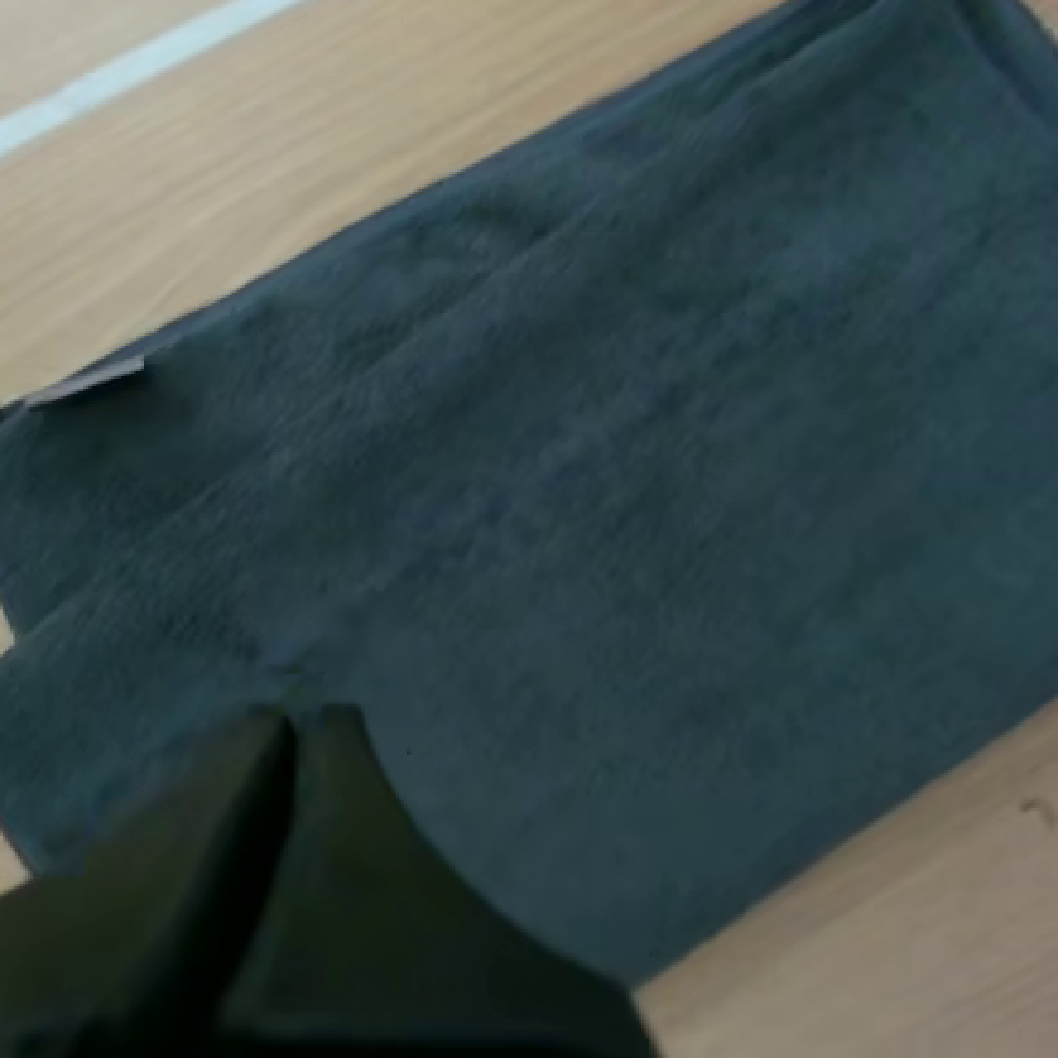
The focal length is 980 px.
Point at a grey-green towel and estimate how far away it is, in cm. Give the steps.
Pixel: (705, 460)
Edges: (413, 197), (777, 882)
Size in the image = sqrt((777 - 413)^2 + (882 - 197)^2) = 776 px
Real size: about 23.8 cm
Distance from the camera = focal length * real size / size in the image = 980 * 23.8 / 776 = 30.1 cm
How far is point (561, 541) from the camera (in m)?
0.30
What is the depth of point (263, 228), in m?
0.34
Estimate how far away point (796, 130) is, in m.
0.33
